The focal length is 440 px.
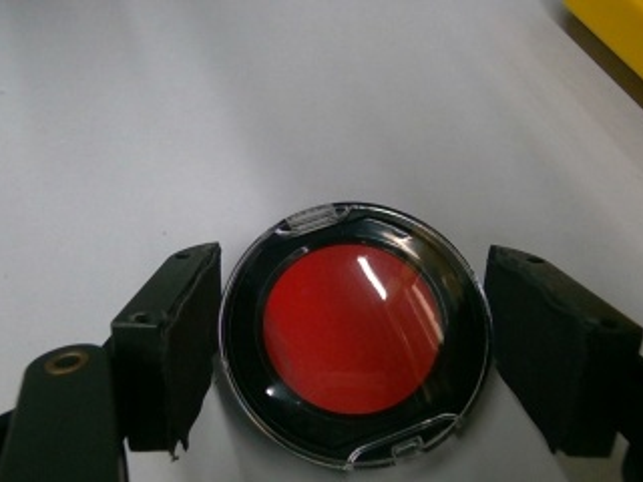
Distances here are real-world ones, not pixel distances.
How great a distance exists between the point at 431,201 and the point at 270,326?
0.064 meters

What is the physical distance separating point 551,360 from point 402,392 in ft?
0.083

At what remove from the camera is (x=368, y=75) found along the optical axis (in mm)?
148

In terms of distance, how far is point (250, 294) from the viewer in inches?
3.42

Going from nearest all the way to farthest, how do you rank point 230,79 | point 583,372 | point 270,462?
point 583,372, point 270,462, point 230,79

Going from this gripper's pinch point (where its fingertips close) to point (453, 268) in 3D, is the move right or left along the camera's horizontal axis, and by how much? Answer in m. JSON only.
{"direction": "right", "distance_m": 0.021}

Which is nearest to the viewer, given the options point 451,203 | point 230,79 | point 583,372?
point 583,372

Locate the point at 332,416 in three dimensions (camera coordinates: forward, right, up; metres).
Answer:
(0.078, 0.002, -0.031)

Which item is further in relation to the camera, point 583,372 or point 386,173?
point 386,173

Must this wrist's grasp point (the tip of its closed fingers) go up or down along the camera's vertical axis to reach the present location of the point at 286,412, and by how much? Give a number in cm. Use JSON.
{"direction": "down", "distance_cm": 2.4}

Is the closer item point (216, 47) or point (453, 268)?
point (453, 268)

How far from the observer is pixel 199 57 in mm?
152

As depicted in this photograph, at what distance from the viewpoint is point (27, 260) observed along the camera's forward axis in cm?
11.6

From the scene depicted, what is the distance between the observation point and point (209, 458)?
0.094 metres

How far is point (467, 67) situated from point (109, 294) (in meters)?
0.133

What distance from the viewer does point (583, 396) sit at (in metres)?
0.064

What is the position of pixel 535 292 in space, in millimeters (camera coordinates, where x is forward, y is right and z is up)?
(75, 37, -9)

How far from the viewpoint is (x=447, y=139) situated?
135 mm

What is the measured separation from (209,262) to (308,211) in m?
0.023

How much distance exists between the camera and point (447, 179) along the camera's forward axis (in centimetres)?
12.8

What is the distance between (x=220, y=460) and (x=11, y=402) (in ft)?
0.169

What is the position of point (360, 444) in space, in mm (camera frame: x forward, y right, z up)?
(75, 7, -35)

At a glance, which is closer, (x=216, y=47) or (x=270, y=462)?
(x=270, y=462)

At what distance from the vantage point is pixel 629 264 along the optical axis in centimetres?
11.6

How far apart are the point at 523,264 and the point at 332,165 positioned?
0.064 m

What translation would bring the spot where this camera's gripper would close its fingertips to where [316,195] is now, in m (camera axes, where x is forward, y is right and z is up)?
(0.013, -0.007, 0.019)

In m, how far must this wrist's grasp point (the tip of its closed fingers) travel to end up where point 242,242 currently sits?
0.028
